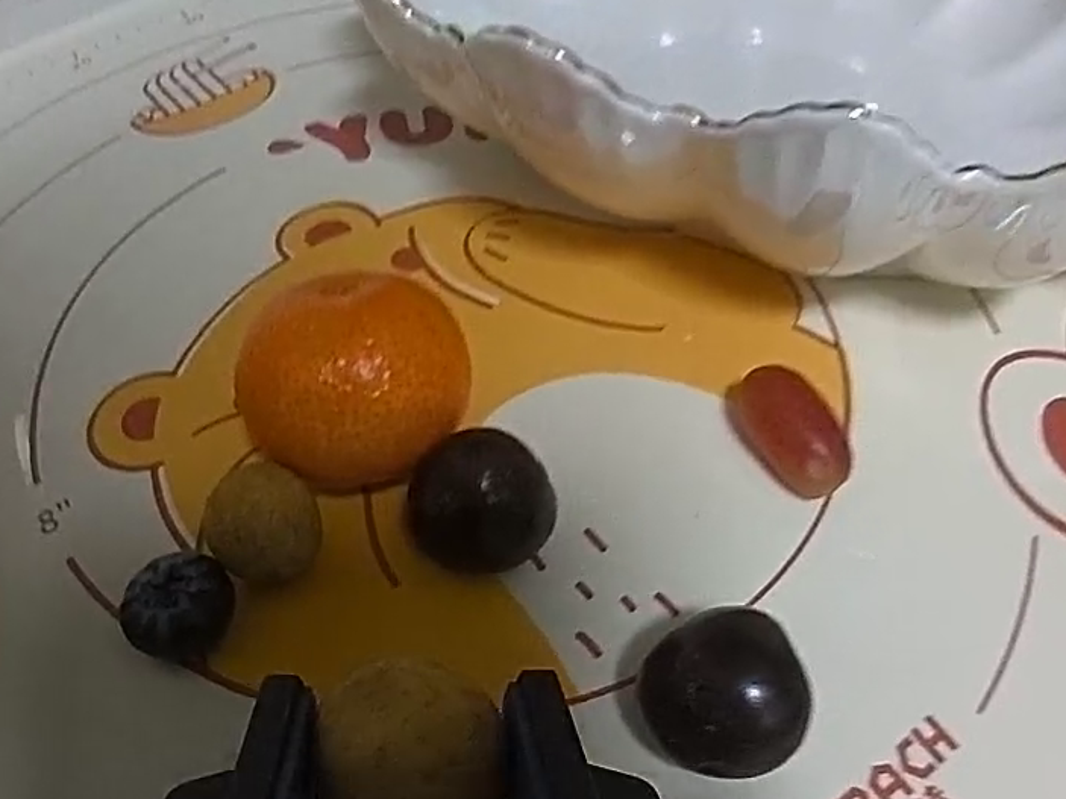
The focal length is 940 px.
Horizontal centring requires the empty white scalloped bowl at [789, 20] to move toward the left.
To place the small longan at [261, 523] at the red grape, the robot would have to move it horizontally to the right in the image.
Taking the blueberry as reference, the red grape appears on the right side in the photo.
